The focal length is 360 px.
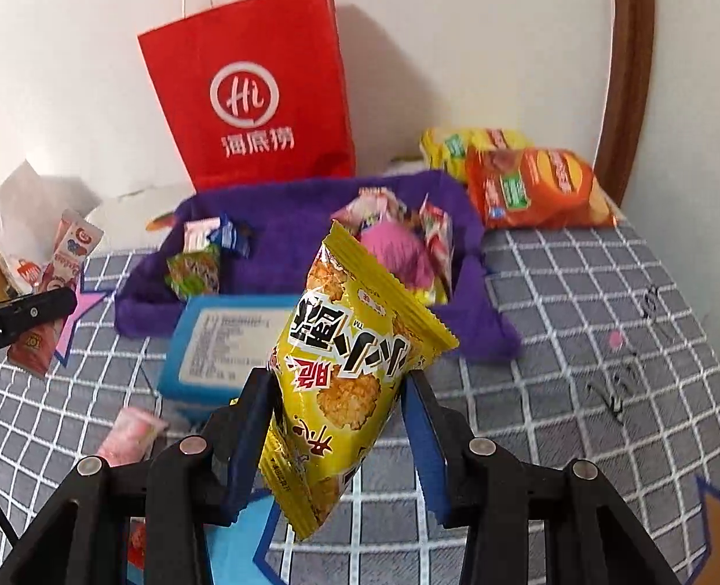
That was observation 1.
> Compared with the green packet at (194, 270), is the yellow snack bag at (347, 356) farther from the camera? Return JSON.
{"estimate": false}
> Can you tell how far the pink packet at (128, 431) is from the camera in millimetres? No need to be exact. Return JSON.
{"estimate_mm": 222}
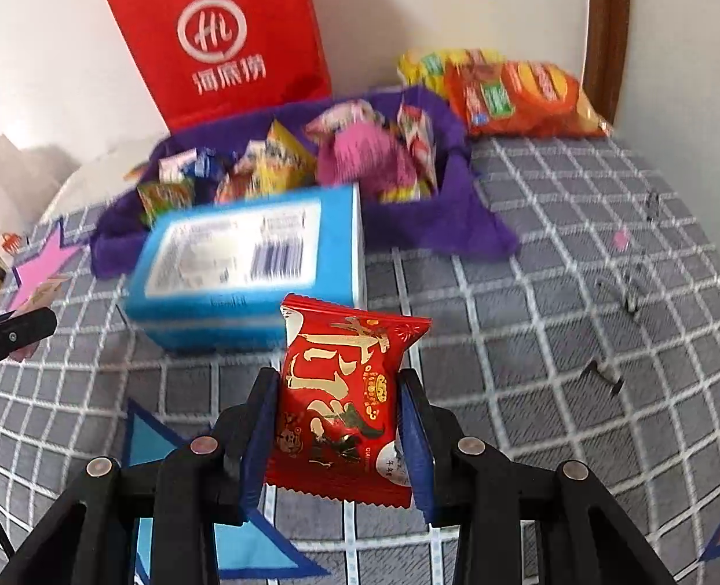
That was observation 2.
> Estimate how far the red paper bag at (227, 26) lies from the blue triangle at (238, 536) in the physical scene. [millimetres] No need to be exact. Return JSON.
{"estimate_mm": 459}
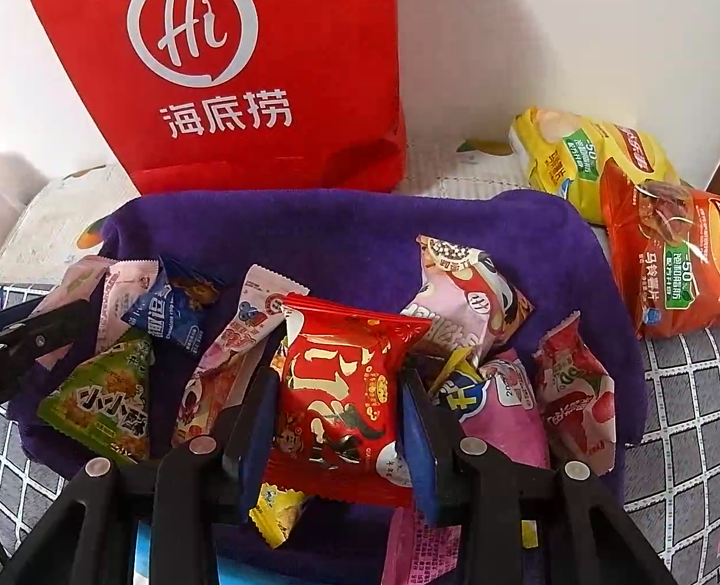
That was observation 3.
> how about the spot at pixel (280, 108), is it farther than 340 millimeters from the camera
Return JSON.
{"estimate": false}
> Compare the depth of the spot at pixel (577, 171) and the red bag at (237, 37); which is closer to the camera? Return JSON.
{"estimate": "red bag at (237, 37)"}
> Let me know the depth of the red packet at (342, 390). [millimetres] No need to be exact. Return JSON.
{"estimate_mm": 103}
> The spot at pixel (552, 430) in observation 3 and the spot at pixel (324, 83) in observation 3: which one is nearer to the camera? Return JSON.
{"estimate": "spot at pixel (552, 430) in observation 3"}
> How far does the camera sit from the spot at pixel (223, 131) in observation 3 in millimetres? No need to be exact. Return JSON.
{"estimate_mm": 203}
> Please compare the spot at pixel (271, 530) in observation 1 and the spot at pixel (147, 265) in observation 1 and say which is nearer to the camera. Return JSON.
{"estimate": "spot at pixel (271, 530) in observation 1"}
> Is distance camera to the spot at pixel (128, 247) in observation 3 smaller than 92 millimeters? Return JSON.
{"estimate": false}
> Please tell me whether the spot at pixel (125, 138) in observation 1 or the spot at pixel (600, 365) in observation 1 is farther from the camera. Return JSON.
{"estimate": "spot at pixel (125, 138) in observation 1"}
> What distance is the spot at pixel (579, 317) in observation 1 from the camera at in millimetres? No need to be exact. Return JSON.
{"estimate_mm": 286}
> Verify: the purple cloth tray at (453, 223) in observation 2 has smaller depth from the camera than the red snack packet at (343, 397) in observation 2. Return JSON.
{"estimate": false}
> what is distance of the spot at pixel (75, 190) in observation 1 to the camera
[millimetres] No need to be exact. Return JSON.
{"estimate_mm": 525}
